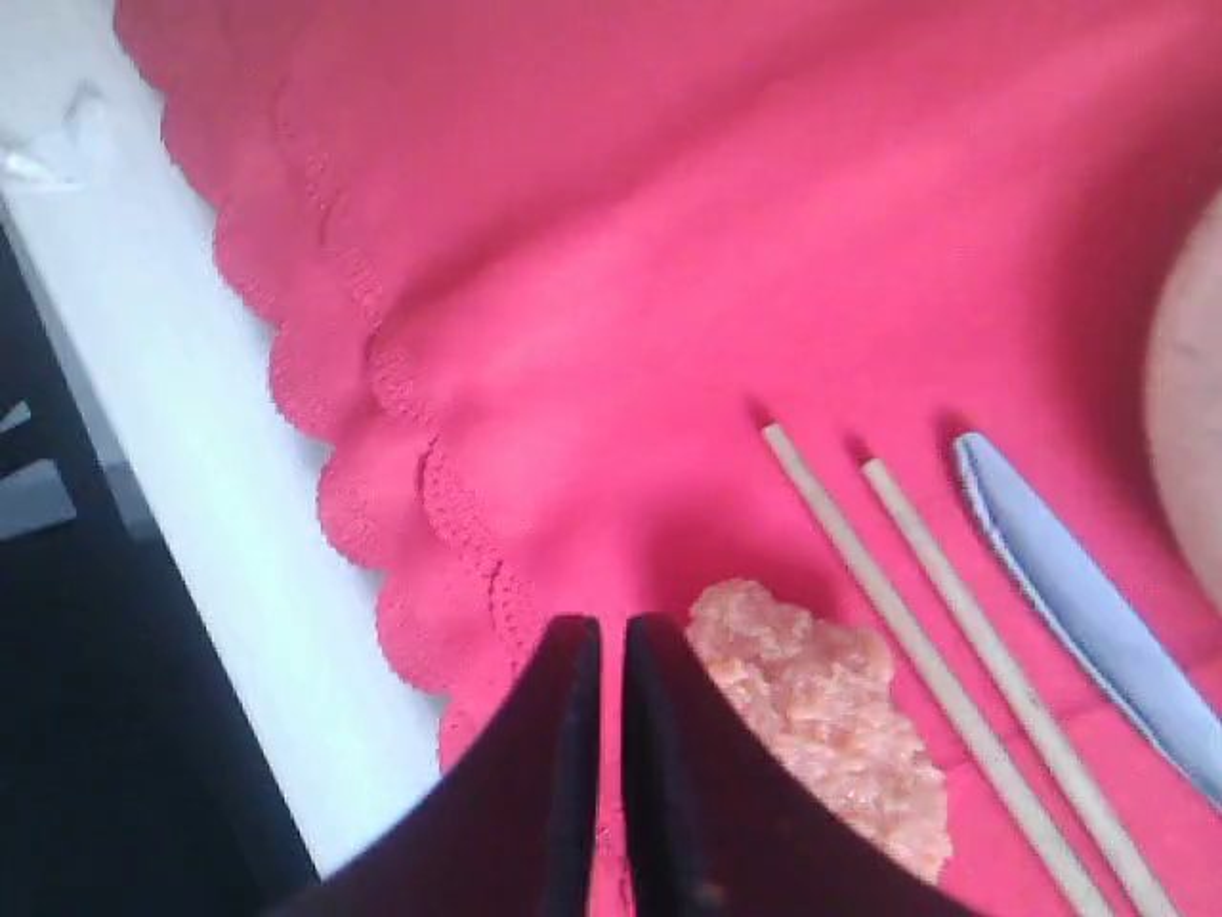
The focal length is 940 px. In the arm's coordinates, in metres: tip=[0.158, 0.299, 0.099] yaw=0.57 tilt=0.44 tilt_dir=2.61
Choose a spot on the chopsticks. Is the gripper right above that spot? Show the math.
Chopsticks: at (898, 608)
Going straight down, the gripper lands at: (690, 571)
Offset right in the picture ≈ 0.047 m
Offset up in the picture ≈ -0.006 m
Picture right, in the arm's axes = (cos(yaw), sin(yaw)) = (cos(0.57), sin(0.57)) = (0.842, 0.540)
Picture up, in the arm's axes = (-sin(yaw), cos(yaw)) = (-0.540, 0.842)
Move = offset right · picture right + offset up · picture up = 0.047 · (0.842, 0.540) + (-0.006) · (-0.540, 0.842) = (0.043, 0.020) m
Target = tip + move = (0.158, 0.299) + (0.043, 0.020) = (0.201, 0.319) m
Length of the move = √(0.043² + 0.020²) = 0.047 m
Lined up (within 0.02 m)? 0.047 ≥ 0.02, so no
